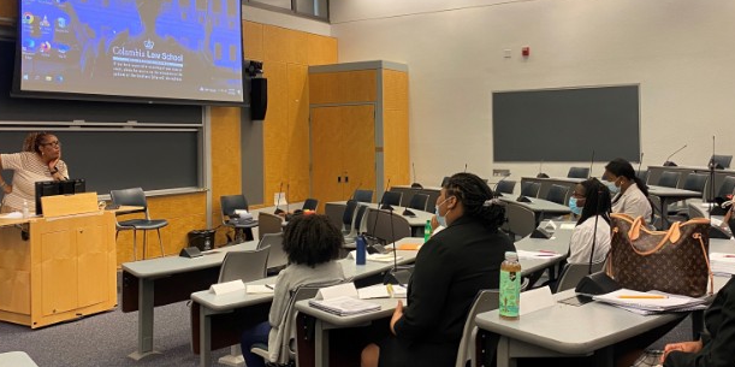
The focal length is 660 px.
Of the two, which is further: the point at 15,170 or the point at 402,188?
the point at 402,188

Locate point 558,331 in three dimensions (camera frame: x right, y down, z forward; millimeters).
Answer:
(621, 480, 2132)

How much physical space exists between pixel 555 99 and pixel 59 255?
276 inches

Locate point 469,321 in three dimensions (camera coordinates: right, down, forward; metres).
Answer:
(0.40, 0.54, 2.60)

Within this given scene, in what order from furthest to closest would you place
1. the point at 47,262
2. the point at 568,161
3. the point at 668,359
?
the point at 568,161 → the point at 47,262 → the point at 668,359

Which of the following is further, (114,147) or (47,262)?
(114,147)

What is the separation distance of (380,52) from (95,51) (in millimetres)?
5069

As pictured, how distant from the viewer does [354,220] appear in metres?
6.49

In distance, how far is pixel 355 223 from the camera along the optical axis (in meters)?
6.63

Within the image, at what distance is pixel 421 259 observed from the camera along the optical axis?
105 inches

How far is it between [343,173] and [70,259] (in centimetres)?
543

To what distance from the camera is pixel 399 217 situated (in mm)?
5858

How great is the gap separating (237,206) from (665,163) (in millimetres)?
5688

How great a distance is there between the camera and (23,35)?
660 centimetres

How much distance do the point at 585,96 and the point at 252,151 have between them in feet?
16.2

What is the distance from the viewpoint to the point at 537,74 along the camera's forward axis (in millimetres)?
9867

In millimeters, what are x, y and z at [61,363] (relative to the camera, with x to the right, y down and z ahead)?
(-1984, 1173, 4471)

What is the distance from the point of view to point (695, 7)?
28.6 ft

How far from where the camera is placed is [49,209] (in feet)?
17.7

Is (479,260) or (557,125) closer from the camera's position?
(479,260)

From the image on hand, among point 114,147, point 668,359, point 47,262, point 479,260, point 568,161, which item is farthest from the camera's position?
point 568,161

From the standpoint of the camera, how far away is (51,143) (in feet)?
19.8

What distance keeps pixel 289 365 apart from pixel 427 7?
843 centimetres
